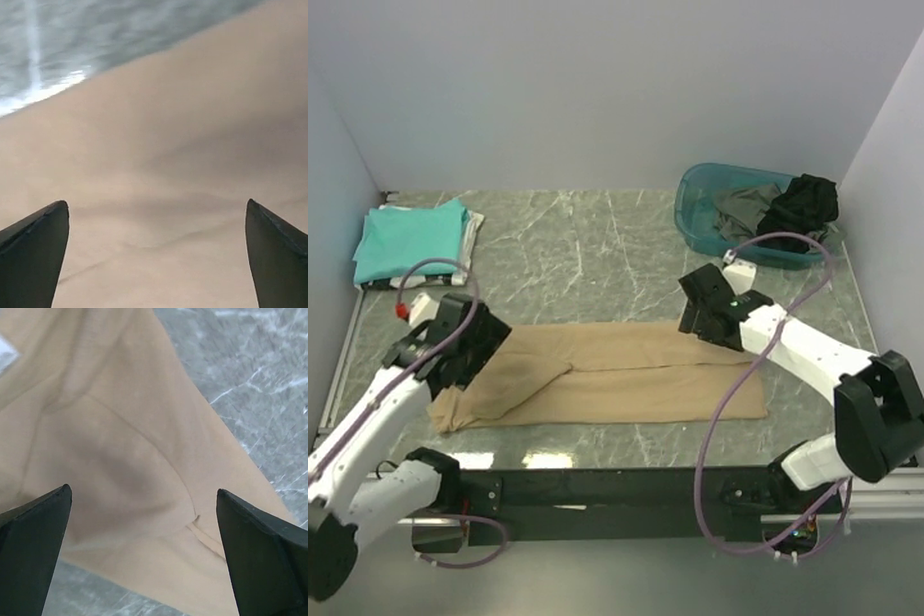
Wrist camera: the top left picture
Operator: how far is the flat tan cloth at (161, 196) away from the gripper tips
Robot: roughly 7.0 cm
